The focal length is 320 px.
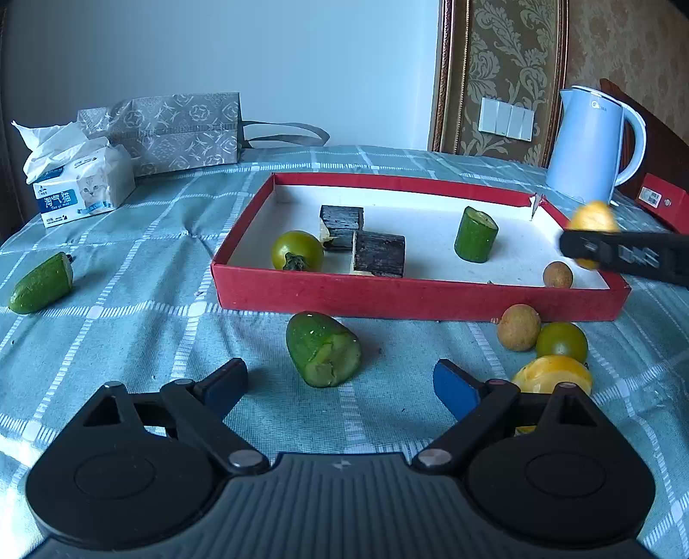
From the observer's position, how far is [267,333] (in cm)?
18.4

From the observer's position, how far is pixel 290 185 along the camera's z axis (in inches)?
12.99

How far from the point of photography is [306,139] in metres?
0.569

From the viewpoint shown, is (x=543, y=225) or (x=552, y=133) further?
(x=552, y=133)

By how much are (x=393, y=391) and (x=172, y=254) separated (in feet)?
0.677

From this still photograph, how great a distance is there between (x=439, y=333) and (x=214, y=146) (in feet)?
1.399

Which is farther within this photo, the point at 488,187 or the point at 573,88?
the point at 573,88

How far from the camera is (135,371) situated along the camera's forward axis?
0.149 metres

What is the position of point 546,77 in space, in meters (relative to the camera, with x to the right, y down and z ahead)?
(0.550, -0.562, 0.593)

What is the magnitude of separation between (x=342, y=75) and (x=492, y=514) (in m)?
0.785

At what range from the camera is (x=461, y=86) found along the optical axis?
0.603 m

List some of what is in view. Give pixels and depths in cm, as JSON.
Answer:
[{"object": "tray", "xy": [414, 297], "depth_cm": 18.2}, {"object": "tissue pack", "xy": [82, 189], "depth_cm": 29.3}, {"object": "tablecloth", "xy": [151, 327], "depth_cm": 17.6}, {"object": "kettle", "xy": [590, 146], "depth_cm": 42.6}]

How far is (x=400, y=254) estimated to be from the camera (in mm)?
204

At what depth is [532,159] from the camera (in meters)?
0.732

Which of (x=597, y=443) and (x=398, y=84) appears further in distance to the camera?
(x=398, y=84)

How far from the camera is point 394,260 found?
0.203 meters

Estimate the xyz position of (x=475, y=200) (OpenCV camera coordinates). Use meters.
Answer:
(0.152, -0.098, 0.335)

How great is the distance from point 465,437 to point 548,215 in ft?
1.122
